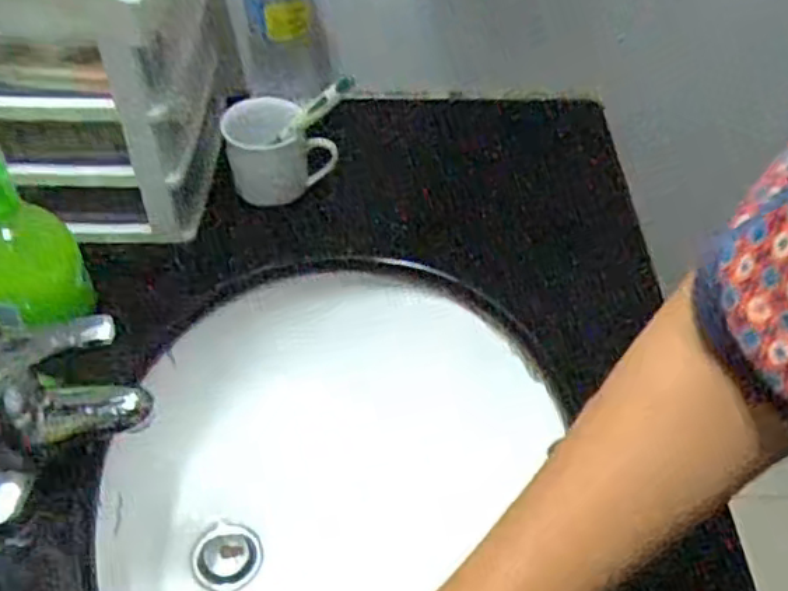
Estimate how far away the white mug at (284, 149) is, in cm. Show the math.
Edges: (224, 152), (339, 153)
Actual size ~ 11.1 cm
Size in the image = sqrt((339 - 224)**2 + (153 - 152)**2) = 115 px
Focal length ~ 800 px
Distance from the camera = focal length * actual size / size in the image = 800 * 11.1 / 115 = 77.2 cm
